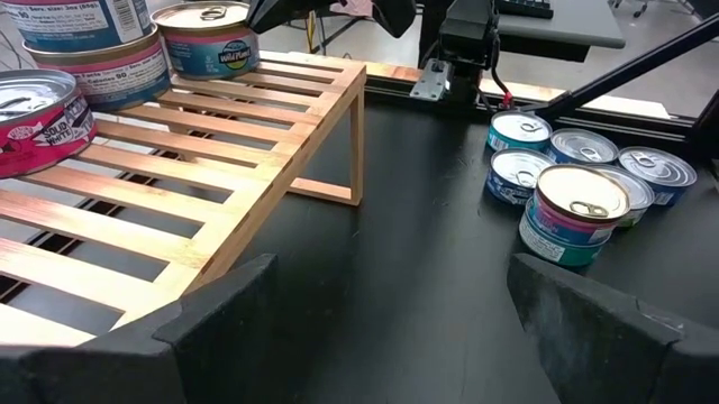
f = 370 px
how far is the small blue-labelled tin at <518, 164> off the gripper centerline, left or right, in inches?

7.4 in right.

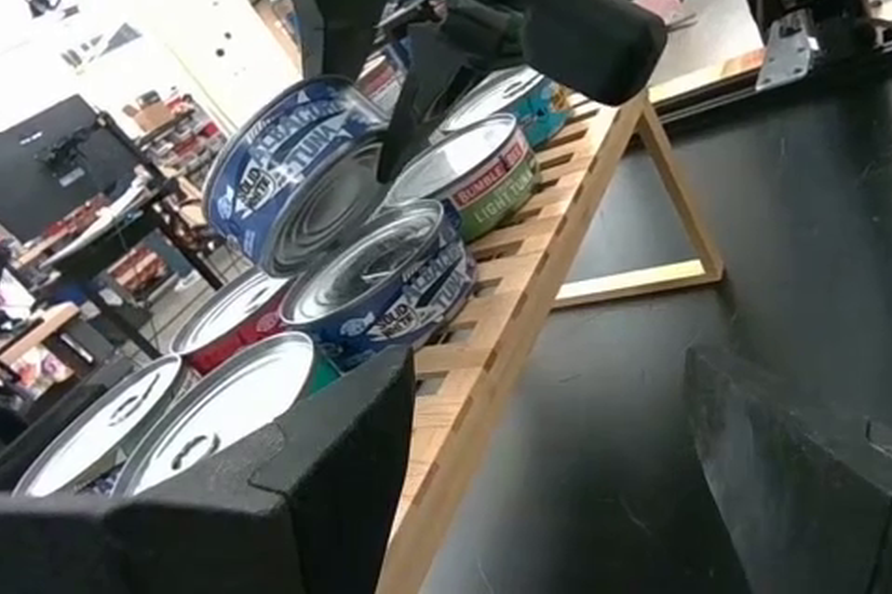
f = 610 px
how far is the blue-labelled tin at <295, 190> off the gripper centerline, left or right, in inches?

3.2 in left.

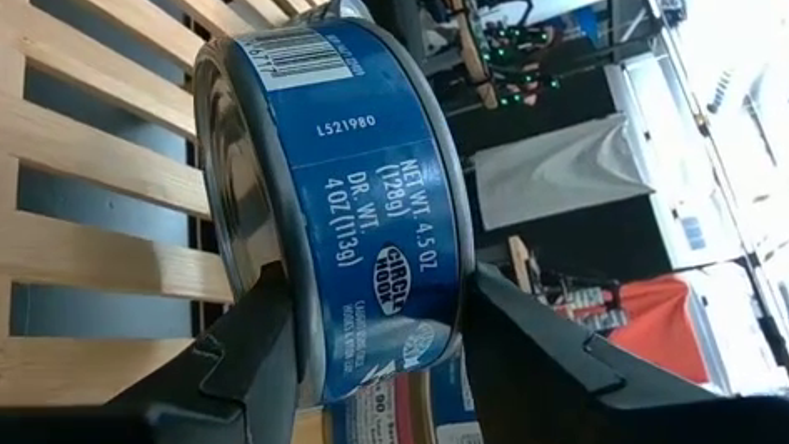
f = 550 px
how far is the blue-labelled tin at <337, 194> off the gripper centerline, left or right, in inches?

0.4 in left.

